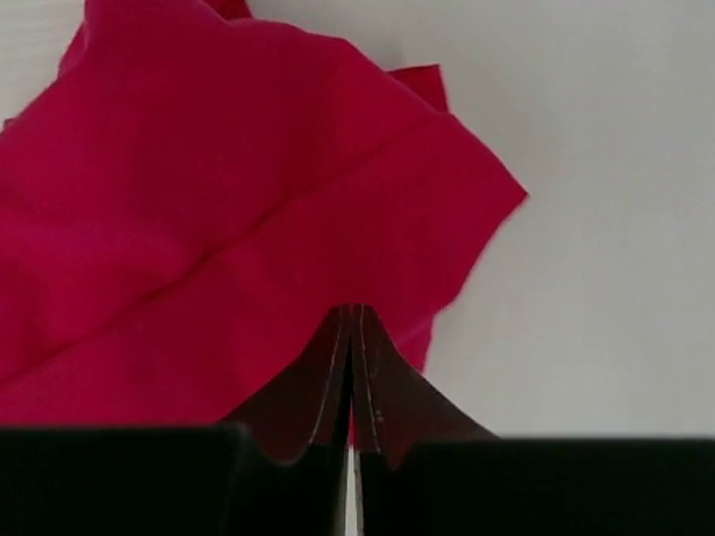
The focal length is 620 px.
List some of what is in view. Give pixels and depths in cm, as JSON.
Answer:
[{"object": "crimson t-shirt", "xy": [195, 208], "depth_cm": 19.6}]

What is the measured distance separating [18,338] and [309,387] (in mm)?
135

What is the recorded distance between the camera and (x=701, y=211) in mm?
331

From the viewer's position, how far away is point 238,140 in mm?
196

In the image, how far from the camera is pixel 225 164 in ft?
0.643

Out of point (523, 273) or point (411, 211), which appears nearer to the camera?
point (411, 211)

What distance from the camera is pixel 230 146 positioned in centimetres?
19.6

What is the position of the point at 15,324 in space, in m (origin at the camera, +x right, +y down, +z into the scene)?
(-0.104, 0.017, 0.187)

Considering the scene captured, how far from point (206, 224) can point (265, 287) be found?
0.095 ft

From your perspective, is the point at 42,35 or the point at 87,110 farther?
the point at 42,35

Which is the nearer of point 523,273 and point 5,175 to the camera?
point 5,175

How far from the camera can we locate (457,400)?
0.311m

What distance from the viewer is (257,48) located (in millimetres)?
195

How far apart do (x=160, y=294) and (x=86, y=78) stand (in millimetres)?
69

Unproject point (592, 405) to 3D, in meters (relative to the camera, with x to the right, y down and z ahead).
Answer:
(0.125, 0.073, 0.333)

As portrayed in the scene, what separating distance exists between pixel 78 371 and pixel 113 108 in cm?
8.3

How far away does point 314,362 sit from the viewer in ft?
0.348

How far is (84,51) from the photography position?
0.581 ft
